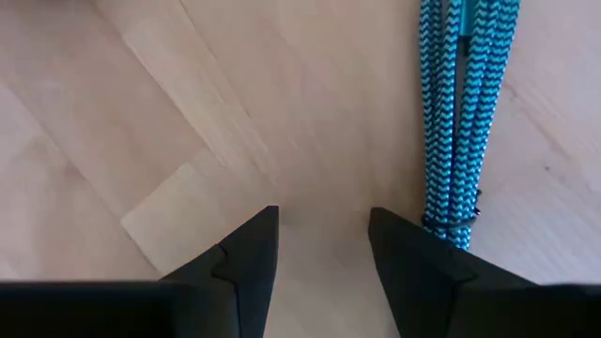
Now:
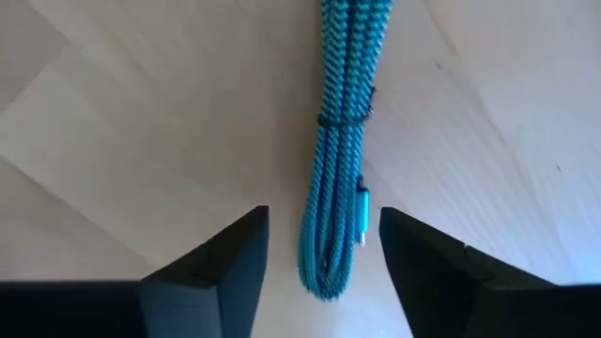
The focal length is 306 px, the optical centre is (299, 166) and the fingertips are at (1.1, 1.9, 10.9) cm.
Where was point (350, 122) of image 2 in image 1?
[458, 223]
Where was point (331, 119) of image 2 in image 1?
[437, 219]
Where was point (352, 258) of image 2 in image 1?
out of view
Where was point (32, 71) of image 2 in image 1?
[173, 168]
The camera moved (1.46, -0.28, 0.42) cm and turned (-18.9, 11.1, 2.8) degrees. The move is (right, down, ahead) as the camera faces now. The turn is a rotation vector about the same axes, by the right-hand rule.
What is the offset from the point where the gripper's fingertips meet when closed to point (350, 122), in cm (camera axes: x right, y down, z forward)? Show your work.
In image 1: (458, 223)
Lens distortion: small
With the camera's turn undone = (458, 223) rotated by (18.9, -11.1, -2.8) degrees = (388, 115)
Parallax in x = 388 - 350 = 38 px
Pixels from centre = 388 - 299 = 89 px
Depth = (focal length · move right - pixels from centre · move ahead) / parallax = (306 · 1.46 - 89 · 0.42) / 38 = (446.76 - 37.38) / 38 = 409.38 / 38 = 10.8 cm
Right of the camera = (x - centre x) · depth / focal length = (350 - 299) · 10.8 / 306 = 1.8 cm
Down from the camera = (y - centre y) · depth / focal length = (122 - 166) · 10.8 / 306 = -1.6 cm
Offset = (right, down, depth) - fingertips = (1.8, -1.6, 10.8) - (1.1, 1.9, 10.9) = (0.7, -3.5, -0.1) cm
Would closing now pinch that exact spot? no
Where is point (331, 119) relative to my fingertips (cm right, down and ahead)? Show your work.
In image 1: (437, 219)
Lens distortion: small
With the camera's turn undone = (437, 219) rotated by (18.9, -11.1, -2.8) degrees = (370, 112)
Parallax in x = 370 - 331 = 39 px
Pixels from centre = 370 - 299 = 71 px
Depth = (focal length · move right - pixels from centre · move ahead) / parallax = (306 · 1.46 - 71 · 0.42) / 39 = (446.76 - 29.82) / 39 = 416.94 / 39 = 10.7 cm
Right of the camera = (x - centre x) · depth / focal length = (331 - 299) · 10.7 / 306 = 1.1 cm
Down from the camera = (y - centre y) · depth / focal length = (119 - 166) · 10.7 / 306 = -1.6 cm
Offset = (right, down, depth) - fingertips = (1.1, -1.6, 10.7) - (1.1, 1.9, 10.9) = (0.0, -3.5, -0.2) cm
Would closing now pinch that exact spot? no
